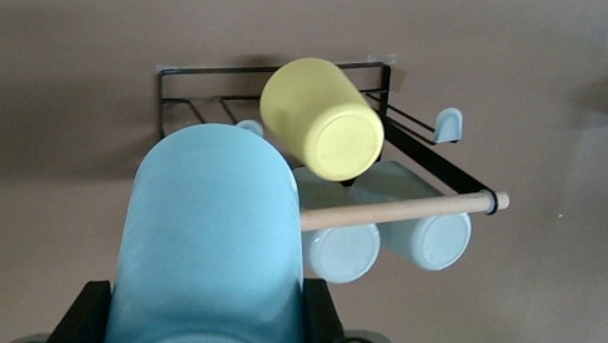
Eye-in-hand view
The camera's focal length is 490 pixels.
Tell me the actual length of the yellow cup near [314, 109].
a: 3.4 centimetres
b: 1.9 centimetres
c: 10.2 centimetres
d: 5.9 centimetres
c
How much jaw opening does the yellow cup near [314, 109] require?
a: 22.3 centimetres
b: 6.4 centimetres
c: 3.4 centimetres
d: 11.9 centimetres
b
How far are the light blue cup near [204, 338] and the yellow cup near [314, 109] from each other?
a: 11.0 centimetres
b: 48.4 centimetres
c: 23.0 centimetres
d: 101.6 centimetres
c
